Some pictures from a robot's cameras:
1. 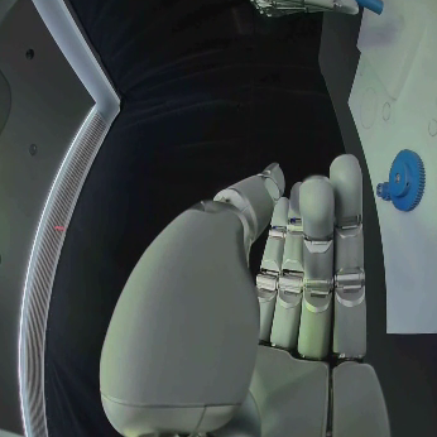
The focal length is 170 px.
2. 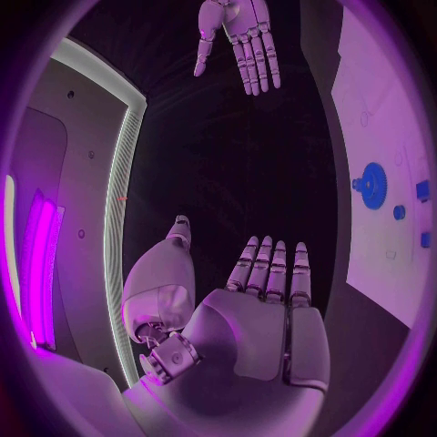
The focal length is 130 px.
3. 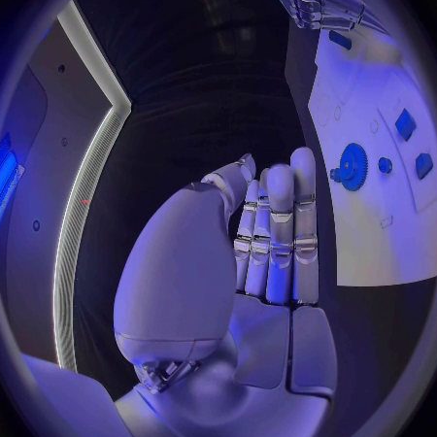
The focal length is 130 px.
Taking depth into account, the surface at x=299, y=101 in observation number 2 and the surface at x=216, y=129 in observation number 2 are five hundred fifty millimetres apart.
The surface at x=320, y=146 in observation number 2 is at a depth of four hundred eighty-one millimetres.
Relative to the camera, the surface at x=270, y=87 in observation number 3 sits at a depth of seven hundred seventy-four millimetres.
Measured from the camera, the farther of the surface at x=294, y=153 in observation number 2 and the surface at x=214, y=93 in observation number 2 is the surface at x=214, y=93 in observation number 2.
